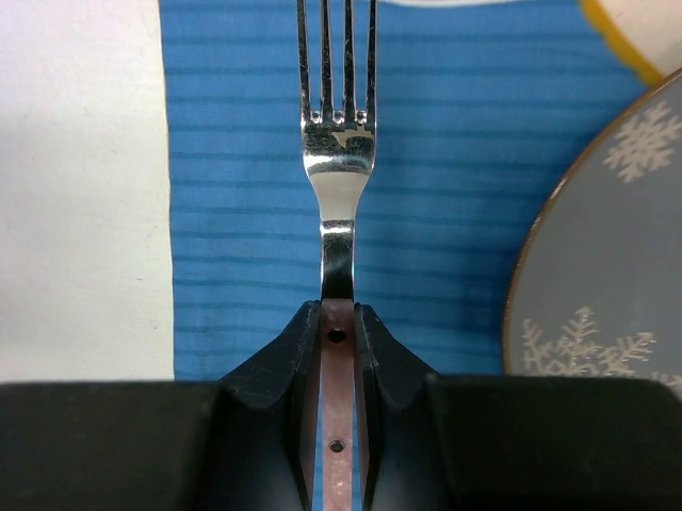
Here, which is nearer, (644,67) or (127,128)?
(644,67)

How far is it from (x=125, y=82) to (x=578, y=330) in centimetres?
21.6

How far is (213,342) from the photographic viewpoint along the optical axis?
0.659 ft

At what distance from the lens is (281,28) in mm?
163

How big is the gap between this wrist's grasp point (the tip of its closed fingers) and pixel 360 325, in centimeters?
2.9

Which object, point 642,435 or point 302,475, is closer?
point 642,435

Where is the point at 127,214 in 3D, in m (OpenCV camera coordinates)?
(-0.101, -0.019, 0.201)

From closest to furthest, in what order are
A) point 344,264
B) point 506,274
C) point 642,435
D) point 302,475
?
point 642,435, point 302,475, point 344,264, point 506,274

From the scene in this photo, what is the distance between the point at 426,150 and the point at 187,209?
0.107 meters

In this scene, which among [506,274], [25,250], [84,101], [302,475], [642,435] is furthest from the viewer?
[25,250]

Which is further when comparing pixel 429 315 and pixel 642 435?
pixel 429 315

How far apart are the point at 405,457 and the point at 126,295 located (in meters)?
0.198

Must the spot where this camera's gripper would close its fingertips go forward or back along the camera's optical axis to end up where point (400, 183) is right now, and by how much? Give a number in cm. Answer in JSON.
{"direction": "forward", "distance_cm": 2.1}

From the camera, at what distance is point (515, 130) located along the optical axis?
0.158m

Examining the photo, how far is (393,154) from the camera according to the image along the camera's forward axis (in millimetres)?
168

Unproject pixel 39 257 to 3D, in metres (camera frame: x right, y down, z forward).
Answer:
(-0.155, 0.002, 0.217)

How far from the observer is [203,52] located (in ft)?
0.559

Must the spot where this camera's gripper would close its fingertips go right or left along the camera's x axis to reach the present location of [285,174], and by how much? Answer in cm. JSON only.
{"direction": "left", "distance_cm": 2.2}

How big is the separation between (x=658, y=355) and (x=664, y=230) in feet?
0.163

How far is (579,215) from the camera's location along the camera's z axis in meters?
0.146

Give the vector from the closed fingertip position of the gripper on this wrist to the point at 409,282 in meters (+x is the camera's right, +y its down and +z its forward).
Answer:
(0.031, -0.009, 0.030)

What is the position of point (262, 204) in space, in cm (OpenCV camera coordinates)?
(-3.2, -2.1, 18.2)

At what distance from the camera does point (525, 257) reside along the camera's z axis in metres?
0.149

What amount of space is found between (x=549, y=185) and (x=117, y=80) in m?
0.188

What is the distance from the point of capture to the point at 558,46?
14.8 cm

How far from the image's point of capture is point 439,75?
0.518 ft

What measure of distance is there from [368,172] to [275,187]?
58mm
